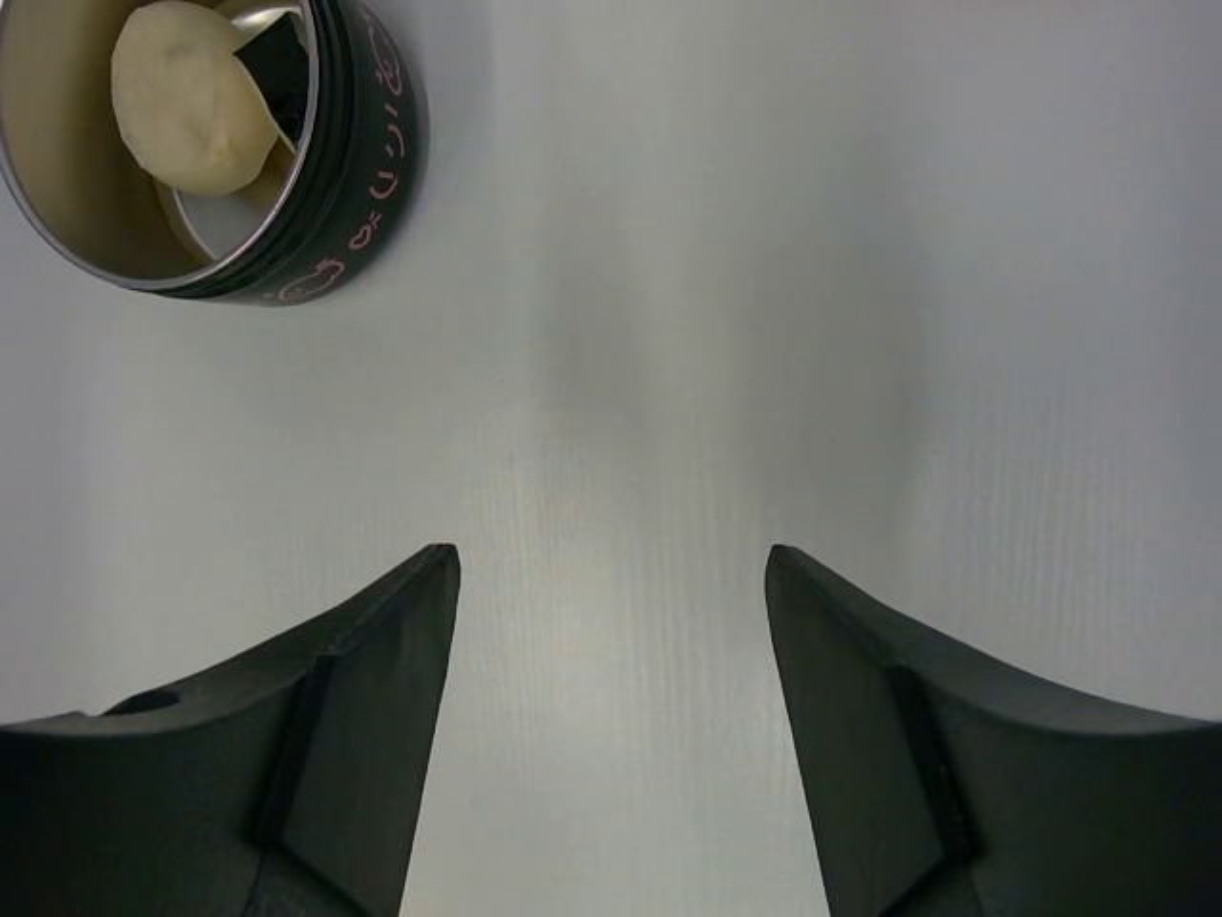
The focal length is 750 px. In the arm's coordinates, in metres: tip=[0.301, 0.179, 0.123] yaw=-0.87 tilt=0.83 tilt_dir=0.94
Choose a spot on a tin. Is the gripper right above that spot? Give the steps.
Tin: pixel (354, 213)
Spot straight below the gripper: (696, 501)
Error right in the image ≈ -0.106 m
Error up in the image ≈ 0.096 m
Image right, in the arm's axes = (cos(yaw), sin(yaw)) = (cos(-0.87), sin(-0.87)) = (0.645, -0.764)
Image up, in the arm's axes = (-sin(yaw), cos(yaw)) = (0.764, 0.645)
Move = error right × image right + error up × image up = -0.106 × (0.645, -0.764) + 0.096 × (0.764, 0.645) = (0.005, 0.143) m
Goal = tip + move = (0.301, 0.179) + (0.005, 0.143) = (0.306, 0.322) m
Distance to move = √(0.005² + 0.143²) = 0.143 m
Lined up (within 0.02 m)? 0.143 ≥ 0.02, so no
